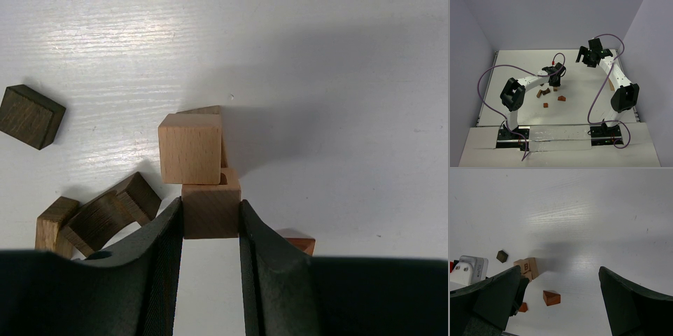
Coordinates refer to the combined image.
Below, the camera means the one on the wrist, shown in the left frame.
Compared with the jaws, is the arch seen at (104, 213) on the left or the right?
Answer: left
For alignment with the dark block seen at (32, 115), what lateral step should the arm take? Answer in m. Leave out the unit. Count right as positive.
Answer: -0.113
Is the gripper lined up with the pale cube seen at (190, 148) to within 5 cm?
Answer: yep
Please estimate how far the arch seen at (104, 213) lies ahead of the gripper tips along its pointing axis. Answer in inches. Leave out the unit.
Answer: 0.7
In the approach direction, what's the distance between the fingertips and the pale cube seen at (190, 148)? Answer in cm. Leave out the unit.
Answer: 1.0
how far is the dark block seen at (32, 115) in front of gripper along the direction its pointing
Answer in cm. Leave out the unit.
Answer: 5.0
